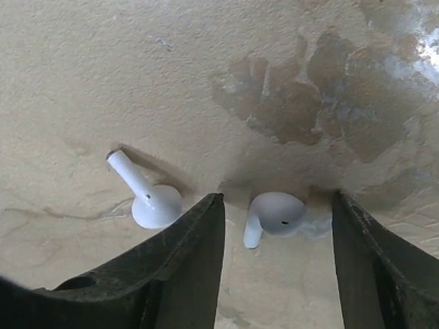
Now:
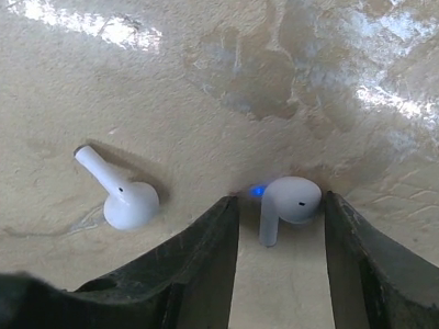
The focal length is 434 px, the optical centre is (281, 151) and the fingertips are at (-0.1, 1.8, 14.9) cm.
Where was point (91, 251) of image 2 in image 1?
[120, 236]
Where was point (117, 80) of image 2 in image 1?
[149, 95]
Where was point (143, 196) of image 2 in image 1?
[168, 202]
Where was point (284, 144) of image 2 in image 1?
[305, 167]
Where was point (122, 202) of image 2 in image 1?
[148, 205]
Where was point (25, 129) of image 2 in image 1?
[63, 129]
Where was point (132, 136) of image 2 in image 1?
[160, 145]
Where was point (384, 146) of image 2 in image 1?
[404, 179]
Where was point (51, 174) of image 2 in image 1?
[85, 169]
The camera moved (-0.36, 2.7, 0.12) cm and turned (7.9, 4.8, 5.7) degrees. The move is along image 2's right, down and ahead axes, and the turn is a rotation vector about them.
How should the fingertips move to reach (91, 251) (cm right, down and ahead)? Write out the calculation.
Same point in image 1: (120, 236)
Lens distortion: small
Corrected for the turn = (120, 236) rotated by (-7.9, -4.8, -5.7) degrees = (83, 324)
Parallax in y = 324 - 251 = 73 px
Pixels from centre = 324 - 151 = 173 px
Depth = (focal length * move down - pixels from centre * move ahead) / parallax = (434 * 2.7 - 173 * 0.12) / 73 = (1171.8 - 20.76) / 73 = 1151.04 / 73 = 15.8 cm
Right of the camera = (x - centre x) * depth / focal length = (91 - 281) * 15.8 / 434 = -6.9 cm
Down from the camera = (y - centre y) * depth / focal length = (251 - 151) * 15.8 / 434 = 3.6 cm
From the fingertips = (right, down, depth) - fingertips = (-6.9, 3.6, 15.8) - (-0.1, 1.8, 14.9) = (-6.8, 1.8, 0.9) cm
Would the fingertips close on that exact spot? no
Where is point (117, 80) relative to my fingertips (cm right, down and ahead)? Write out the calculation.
Same point in image 1: (149, 95)
Lens distortion: small
Corrected for the turn = (149, 95) rotated by (-7.9, -4.8, -5.7) degrees = (107, 170)
Parallax in y = 170 - 80 = 90 px
Pixels from centre = 170 - 151 = 19 px
Depth = (focal length * move down - pixels from centre * move ahead) / parallax = (434 * 2.7 - 19 * 0.12) / 90 = (1171.8 - 2.28) / 90 = 1169.52 / 90 = 13.0 cm
Right of the camera = (x - centre x) * depth / focal length = (117 - 281) * 13.0 / 434 = -4.9 cm
Down from the camera = (y - centre y) * depth / focal length = (80 - 151) * 13.0 / 434 = -2.1 cm
From the fingertips = (right, down, depth) - fingertips = (-4.9, -2.1, 13.0) - (-0.1, 1.8, 14.9) = (-4.8, -3.9, -1.9) cm
Would the fingertips close on that exact spot? no
